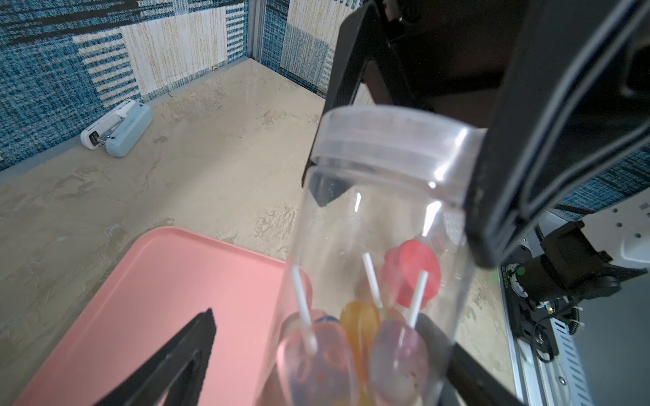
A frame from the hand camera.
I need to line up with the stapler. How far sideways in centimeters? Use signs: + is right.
-28.9

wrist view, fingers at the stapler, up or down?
up

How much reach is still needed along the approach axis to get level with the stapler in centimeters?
27.5

